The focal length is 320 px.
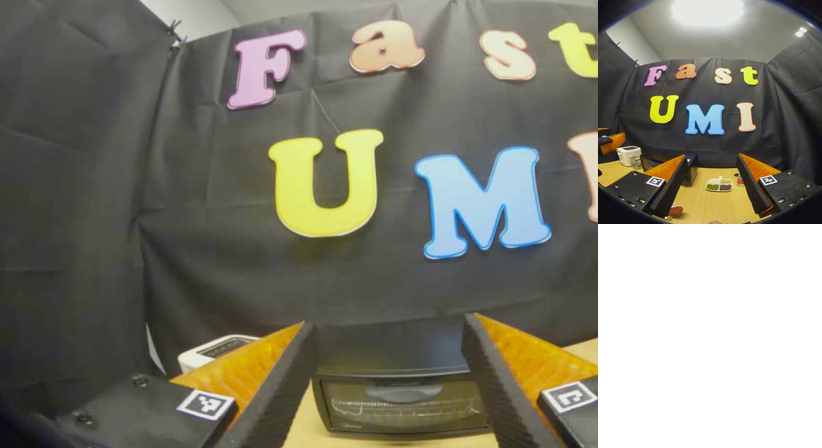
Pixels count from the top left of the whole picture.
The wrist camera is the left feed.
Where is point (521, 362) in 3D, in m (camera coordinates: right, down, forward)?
(0.077, 0.065, 0.088)

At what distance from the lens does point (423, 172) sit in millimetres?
825

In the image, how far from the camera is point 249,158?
101.1 cm

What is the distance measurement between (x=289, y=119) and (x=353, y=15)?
0.634 meters

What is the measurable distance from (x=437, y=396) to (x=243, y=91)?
120.2 centimetres

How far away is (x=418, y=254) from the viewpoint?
80.5 cm

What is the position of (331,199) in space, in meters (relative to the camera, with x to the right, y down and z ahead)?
(0.093, -0.079, 0.904)

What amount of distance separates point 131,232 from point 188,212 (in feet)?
0.739

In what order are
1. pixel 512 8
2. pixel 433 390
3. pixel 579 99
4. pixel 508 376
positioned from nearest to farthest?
1. pixel 508 376
2. pixel 433 390
3. pixel 579 99
4. pixel 512 8

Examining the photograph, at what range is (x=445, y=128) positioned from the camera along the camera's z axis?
0.828m

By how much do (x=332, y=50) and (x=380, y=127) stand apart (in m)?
0.452

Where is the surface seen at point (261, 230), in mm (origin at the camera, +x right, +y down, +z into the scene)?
(-114, 24, 946)

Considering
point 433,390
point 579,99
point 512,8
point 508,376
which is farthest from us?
point 512,8

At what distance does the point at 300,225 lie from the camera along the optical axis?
2.977ft

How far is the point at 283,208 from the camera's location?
36.68 inches

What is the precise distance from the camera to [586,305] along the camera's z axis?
0.601 meters

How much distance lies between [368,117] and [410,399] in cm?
86.8

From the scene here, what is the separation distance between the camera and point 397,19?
3.181 feet

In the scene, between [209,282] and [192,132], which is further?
[192,132]

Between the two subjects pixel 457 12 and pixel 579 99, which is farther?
pixel 457 12

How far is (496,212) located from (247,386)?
2.807 feet

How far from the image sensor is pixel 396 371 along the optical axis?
0.453 metres

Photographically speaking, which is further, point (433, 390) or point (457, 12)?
point (457, 12)
